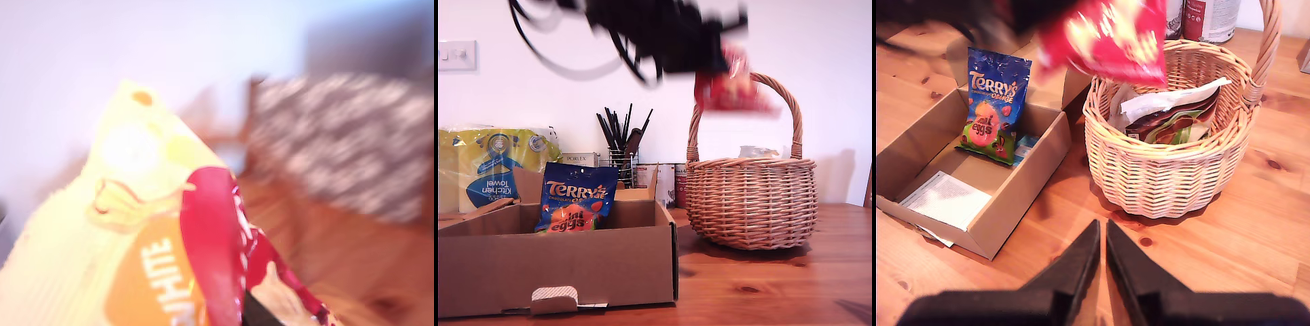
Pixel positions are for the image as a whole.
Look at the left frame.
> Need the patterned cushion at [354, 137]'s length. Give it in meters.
0.268 meters
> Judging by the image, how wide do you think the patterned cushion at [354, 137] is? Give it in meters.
0.185 meters
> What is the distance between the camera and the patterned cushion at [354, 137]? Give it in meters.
0.548 meters
